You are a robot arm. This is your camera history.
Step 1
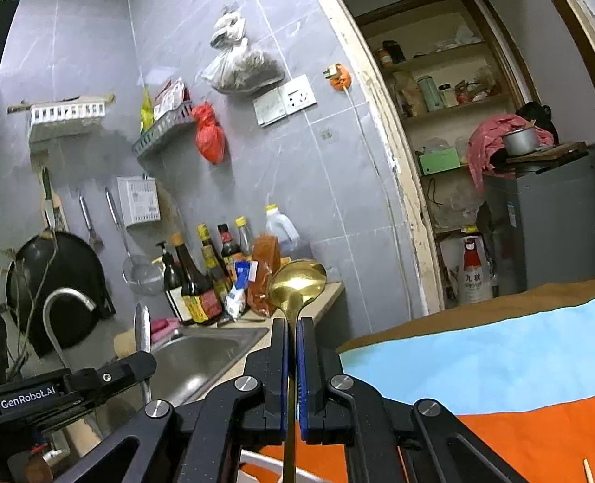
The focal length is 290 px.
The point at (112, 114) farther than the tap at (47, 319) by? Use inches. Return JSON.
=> {"estimate_in": 14.2}
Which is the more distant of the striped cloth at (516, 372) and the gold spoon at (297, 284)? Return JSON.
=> {"estimate": "striped cloth"}
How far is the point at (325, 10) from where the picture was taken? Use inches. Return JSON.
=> {"estimate_in": 22.0}
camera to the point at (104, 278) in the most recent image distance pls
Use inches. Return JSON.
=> {"estimate_in": 26.7}
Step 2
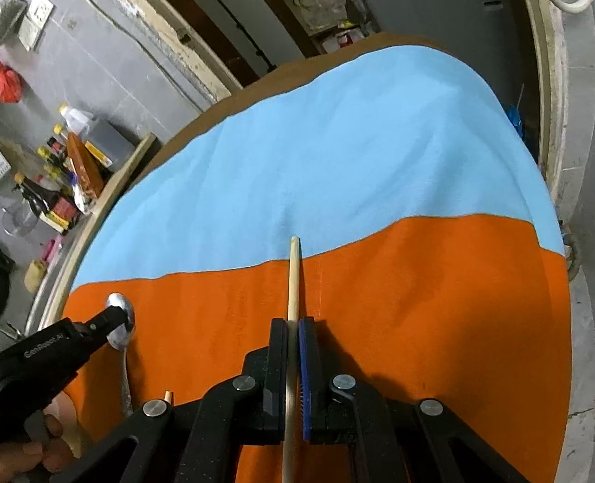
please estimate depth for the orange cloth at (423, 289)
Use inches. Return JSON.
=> {"estimate_in": 3.8}
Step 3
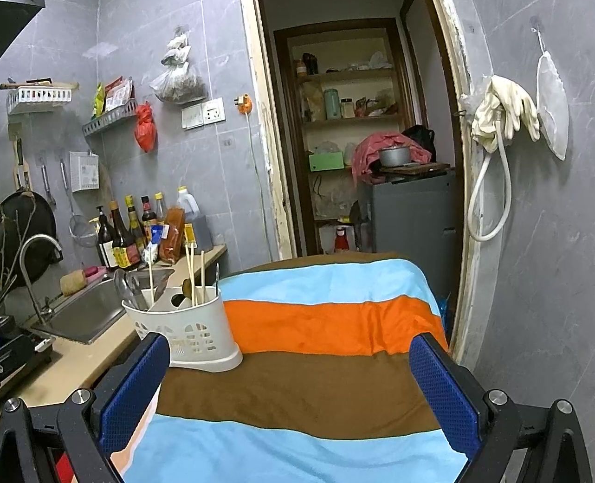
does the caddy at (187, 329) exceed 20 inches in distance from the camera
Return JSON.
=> {"estimate": false}
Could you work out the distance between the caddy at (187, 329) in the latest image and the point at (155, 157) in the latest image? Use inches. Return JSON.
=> {"estimate_in": 34.5}
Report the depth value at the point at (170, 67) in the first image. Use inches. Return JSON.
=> {"estimate_in": 32.3}
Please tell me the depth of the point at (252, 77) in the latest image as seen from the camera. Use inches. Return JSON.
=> {"estimate_in": 34.4}
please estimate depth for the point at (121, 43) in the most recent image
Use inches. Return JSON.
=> {"estimate_in": 33.8}
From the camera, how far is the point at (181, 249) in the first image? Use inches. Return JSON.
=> {"estimate_in": 29.1}
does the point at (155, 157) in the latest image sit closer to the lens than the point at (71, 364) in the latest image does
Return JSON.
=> {"estimate": false}
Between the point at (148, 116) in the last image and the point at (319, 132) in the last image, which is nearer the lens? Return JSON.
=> {"estimate": "point at (148, 116) in the last image"}
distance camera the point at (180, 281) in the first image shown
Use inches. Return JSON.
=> {"estimate_in": 30.6}
